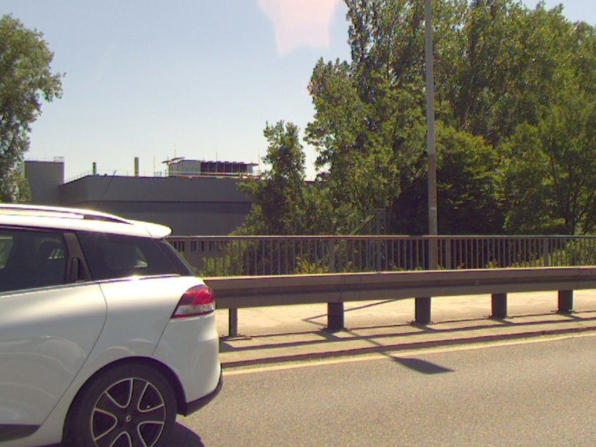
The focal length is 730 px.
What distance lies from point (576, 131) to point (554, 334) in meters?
38.0

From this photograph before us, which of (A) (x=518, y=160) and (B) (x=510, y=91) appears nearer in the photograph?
(A) (x=518, y=160)

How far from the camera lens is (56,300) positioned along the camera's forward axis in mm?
3925

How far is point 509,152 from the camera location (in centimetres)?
4944

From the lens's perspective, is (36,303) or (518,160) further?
(518,160)

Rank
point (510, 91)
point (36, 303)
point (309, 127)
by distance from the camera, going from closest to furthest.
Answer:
point (36, 303) < point (309, 127) < point (510, 91)

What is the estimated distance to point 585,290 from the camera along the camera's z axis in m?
12.9

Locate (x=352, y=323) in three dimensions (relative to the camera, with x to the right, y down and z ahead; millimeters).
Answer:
(636, 1125, 8644)

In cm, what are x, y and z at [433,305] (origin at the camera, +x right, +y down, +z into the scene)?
(194, 112, 1061)

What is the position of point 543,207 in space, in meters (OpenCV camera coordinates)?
(14.66, -0.93, 44.20)

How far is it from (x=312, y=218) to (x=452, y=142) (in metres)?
11.6

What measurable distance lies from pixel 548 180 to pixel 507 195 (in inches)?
298

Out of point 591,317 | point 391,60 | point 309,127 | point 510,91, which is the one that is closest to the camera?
point 591,317

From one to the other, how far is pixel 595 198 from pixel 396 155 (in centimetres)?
1231

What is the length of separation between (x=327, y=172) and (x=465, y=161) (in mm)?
10007

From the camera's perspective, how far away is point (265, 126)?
45.4 metres

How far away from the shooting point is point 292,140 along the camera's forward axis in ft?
148

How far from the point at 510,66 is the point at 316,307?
65514 mm

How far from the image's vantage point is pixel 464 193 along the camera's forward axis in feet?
152

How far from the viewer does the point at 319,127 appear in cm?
4269

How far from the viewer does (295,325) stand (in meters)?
8.45

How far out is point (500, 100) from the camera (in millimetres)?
65273
